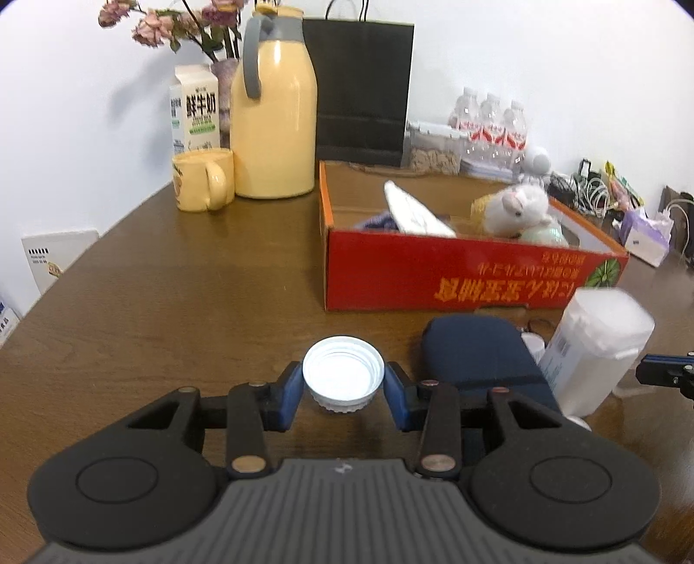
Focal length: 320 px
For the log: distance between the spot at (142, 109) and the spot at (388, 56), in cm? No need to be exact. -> 57
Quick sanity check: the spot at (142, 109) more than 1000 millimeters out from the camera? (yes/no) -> No.
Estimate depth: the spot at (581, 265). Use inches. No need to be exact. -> 10
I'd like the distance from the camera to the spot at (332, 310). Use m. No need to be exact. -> 0.25
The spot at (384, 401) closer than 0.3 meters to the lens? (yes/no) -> Yes.
